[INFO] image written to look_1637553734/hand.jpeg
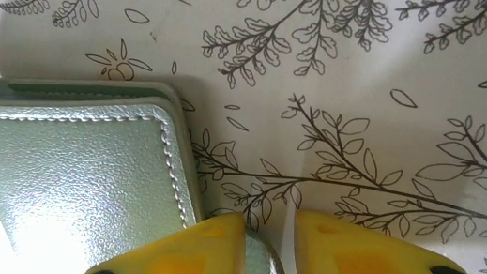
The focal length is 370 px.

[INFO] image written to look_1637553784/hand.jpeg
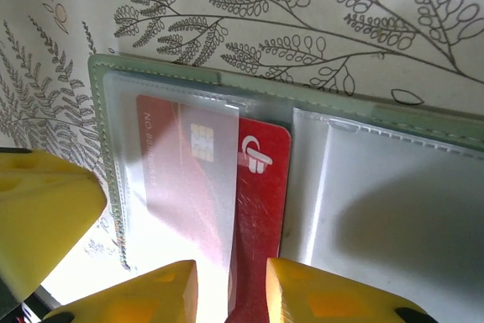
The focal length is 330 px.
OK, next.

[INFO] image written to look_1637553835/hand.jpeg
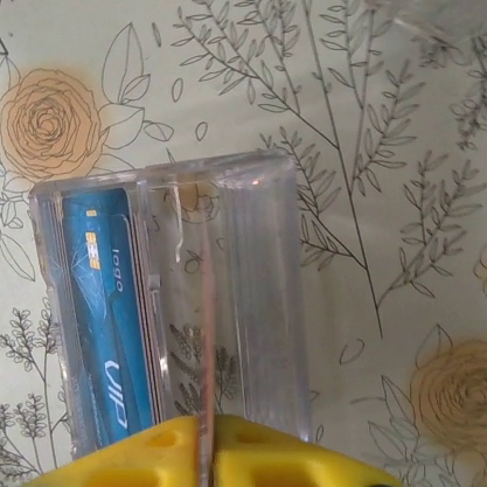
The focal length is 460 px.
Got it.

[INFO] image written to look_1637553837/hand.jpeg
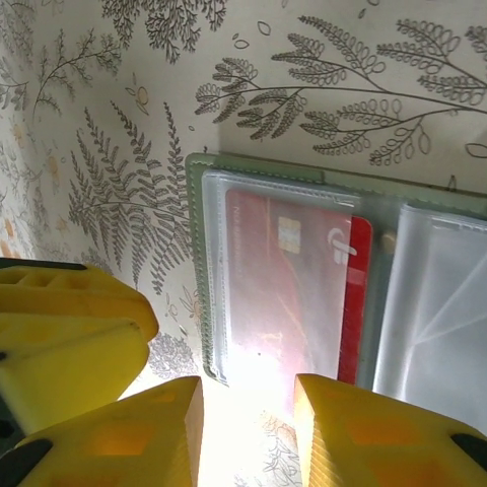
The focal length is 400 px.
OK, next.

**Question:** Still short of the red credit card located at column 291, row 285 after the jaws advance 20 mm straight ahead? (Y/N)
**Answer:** Y

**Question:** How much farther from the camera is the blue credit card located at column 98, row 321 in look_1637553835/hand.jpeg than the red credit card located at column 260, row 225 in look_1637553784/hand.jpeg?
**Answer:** 44 mm

